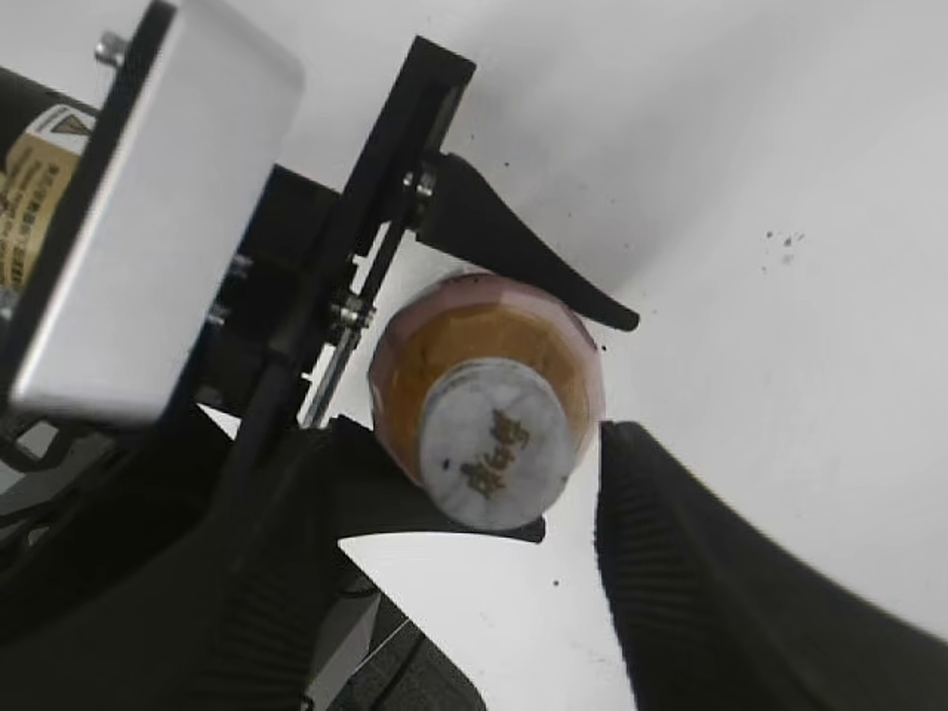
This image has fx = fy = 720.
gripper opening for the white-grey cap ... 0.028 meters
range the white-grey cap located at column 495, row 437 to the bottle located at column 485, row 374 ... 0.012 meters
